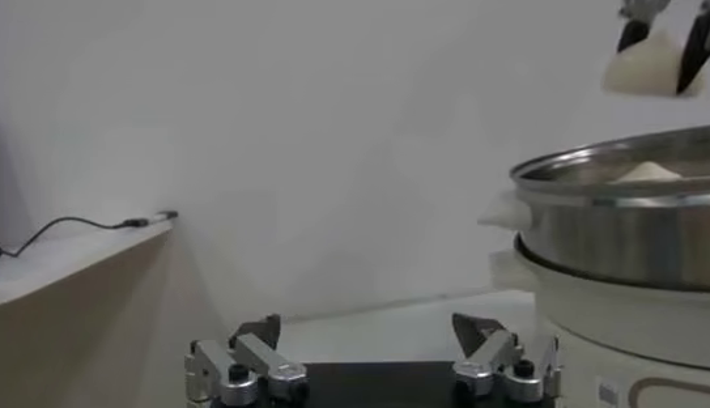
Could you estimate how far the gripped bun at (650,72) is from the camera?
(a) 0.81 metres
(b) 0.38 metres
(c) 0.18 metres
b
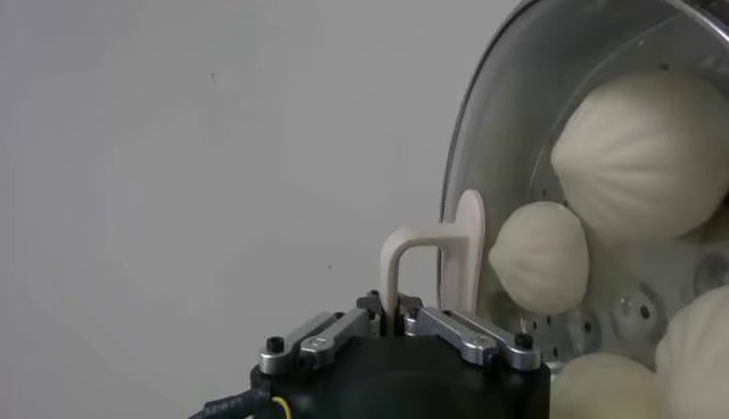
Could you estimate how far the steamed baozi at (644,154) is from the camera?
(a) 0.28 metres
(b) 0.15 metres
b
